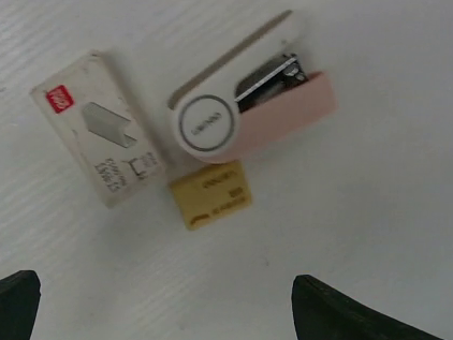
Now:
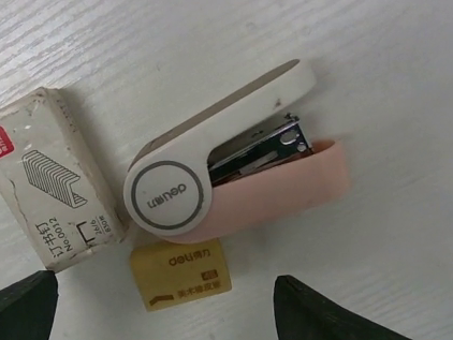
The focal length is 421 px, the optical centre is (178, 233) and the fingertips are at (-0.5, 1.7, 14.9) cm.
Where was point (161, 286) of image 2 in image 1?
[199, 207]
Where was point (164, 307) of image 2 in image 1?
[202, 225]
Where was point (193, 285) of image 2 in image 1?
[223, 202]
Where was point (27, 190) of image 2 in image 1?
[87, 137]
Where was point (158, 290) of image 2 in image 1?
[196, 211]
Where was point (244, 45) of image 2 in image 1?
[243, 5]
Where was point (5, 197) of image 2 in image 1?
[68, 146]
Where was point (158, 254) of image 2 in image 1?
[194, 180]
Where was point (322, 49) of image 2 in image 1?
[301, 3]
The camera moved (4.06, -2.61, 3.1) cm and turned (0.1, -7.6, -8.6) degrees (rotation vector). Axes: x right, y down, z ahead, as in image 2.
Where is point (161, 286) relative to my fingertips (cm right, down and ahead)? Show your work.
Same point in image 1: (199, 207)
Lens distortion: small
Without the rotation = (199, 207) rotated by (-0.1, 7.6, 8.6) degrees = (259, 215)
Disparity in x = 259 - 161 = 98 px
Pixels from centre = 259 - 178 = 81 px
Depth = (focal length · move right - pixels from centre · move ahead) / disparity = (421 · 4.06 - 81 · 3.1) / 98 = (1709.26 - 251.1) / 98 = 1458.16 / 98 = 14.9 cm
Right of the camera = (x - centre x) · depth / focal length = (161 - 178) · 14.9 / 421 = -0.6 cm
Down from the camera = (y - centre y) · depth / focal length = (286 - 233) · 14.9 / 421 = 1.9 cm
Offset = (right, down, depth) - fingertips = (-0.6, 1.9, 14.9) - (-0.5, 1.7, 14.9) = (-0.1, 0.2, 0.0) cm
Is that point where the fingertips would close? yes
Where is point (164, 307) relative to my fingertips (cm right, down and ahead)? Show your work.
Same point in image 1: (202, 225)
Lens distortion: small
Without the rotation = (202, 225) rotated by (-0.1, 7.6, 8.6) degrees = (259, 234)
Disparity in x = 259 - 164 = 95 px
Pixels from centre = 259 - 178 = 81 px
Depth = (focal length · move right - pixels from centre · move ahead) / disparity = (421 · 4.06 - 81 · 3.1) / 95 = (1709.26 - 251.1) / 95 = 1458.16 / 95 = 15.3 cm
Right of the camera = (x - centre x) · depth / focal length = (164 - 178) · 15.3 / 421 = -0.5 cm
Down from the camera = (y - centre y) · depth / focal length = (307 - 233) · 15.3 / 421 = 2.7 cm
Offset = (right, down, depth) - fingertips = (-0.5, 2.7, 15.3) - (-0.5, 1.7, 14.9) = (0.0, 1.0, 0.4) cm
Is that point where the fingertips would close? yes
